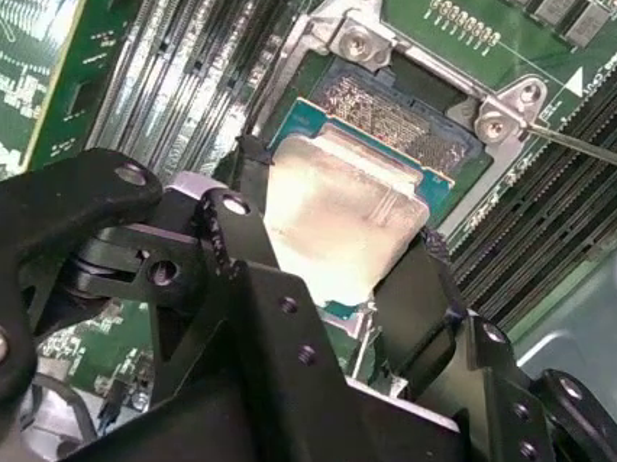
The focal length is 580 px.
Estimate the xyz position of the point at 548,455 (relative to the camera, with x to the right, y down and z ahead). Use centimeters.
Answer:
(3.6, 3.4, 8.6)

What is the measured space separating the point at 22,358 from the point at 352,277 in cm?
10.3

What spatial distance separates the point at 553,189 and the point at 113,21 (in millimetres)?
135

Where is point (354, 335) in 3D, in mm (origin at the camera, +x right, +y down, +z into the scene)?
(17, 38, 211)

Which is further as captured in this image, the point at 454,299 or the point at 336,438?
the point at 454,299

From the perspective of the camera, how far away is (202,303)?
0.106m

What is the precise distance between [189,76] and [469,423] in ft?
0.386

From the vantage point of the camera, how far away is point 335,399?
7.3 centimetres

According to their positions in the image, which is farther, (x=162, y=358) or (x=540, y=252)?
(x=540, y=252)

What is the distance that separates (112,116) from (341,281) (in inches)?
3.21

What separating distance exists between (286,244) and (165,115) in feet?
0.180

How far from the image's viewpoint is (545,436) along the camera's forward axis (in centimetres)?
9.1

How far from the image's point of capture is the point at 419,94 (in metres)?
0.164

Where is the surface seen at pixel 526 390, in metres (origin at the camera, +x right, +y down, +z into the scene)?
(0.039, 0.028, 0.102)

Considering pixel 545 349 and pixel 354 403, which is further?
pixel 545 349

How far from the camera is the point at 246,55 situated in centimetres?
15.9

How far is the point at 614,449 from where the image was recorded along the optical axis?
0.322 feet

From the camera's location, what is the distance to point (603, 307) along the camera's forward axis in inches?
7.54

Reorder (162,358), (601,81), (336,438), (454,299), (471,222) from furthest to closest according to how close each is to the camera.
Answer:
(471,222), (601,81), (454,299), (162,358), (336,438)

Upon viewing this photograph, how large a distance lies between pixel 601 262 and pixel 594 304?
0.015 meters

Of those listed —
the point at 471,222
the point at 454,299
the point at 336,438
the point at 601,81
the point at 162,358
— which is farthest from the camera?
the point at 471,222

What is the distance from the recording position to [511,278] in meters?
0.199

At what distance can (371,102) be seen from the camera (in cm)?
16.3
